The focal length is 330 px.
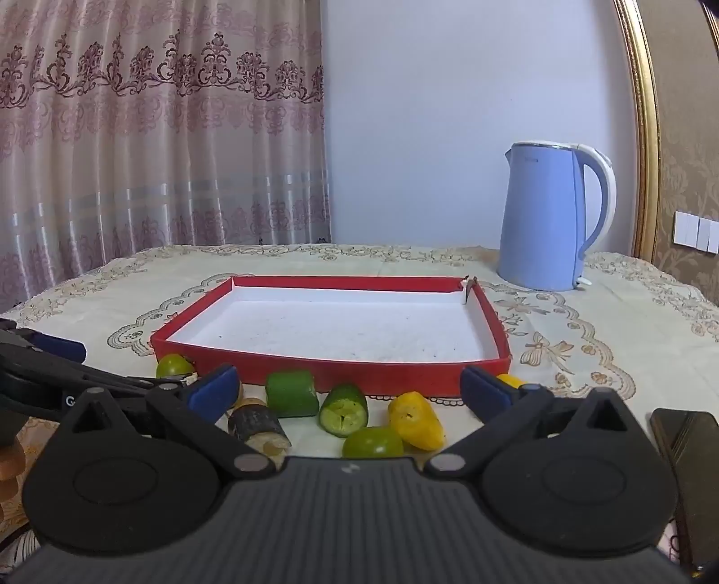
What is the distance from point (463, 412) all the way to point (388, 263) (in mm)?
394

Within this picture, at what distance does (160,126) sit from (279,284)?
0.814 m

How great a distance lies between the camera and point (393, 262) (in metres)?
0.604

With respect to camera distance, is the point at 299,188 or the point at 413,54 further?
the point at 299,188

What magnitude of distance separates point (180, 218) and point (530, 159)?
104.7 centimetres

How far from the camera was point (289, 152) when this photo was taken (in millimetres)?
1303

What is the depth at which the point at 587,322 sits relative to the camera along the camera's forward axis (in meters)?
0.336

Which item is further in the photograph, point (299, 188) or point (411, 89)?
point (299, 188)

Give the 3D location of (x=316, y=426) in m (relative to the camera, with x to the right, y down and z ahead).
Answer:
(-0.024, 0.097, 0.218)

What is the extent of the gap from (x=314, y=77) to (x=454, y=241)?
0.942 metres

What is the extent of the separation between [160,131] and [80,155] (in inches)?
10.78

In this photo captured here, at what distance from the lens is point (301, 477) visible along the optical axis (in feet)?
0.172

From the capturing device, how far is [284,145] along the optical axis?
4.171 feet

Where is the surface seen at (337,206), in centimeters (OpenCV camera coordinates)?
(-5.8, -34.7, 144.9)

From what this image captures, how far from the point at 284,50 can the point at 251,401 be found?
1.417 meters

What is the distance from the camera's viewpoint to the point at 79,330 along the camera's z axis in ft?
1.129

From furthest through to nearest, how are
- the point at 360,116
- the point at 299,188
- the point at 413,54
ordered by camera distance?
the point at 299,188 → the point at 360,116 → the point at 413,54

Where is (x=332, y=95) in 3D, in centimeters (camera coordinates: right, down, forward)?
(-7.9, -82.5, 129.2)

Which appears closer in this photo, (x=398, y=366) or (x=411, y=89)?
(x=398, y=366)

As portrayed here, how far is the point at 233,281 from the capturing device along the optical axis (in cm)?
43.4

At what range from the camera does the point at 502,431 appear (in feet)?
0.213

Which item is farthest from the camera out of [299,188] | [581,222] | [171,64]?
[299,188]

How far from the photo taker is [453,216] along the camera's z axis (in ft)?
3.848
